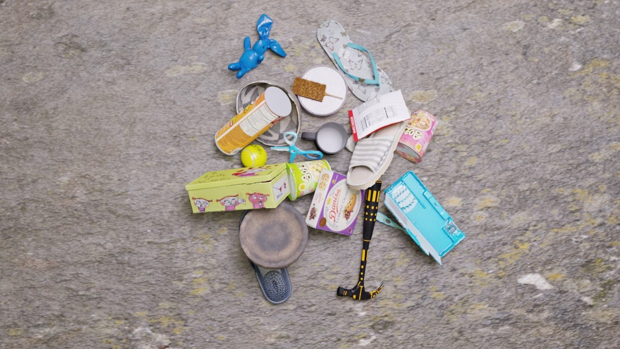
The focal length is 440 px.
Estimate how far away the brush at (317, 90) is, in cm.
111.8
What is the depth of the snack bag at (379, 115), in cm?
110.6
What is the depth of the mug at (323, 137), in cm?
112.9
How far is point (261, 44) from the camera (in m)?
1.098
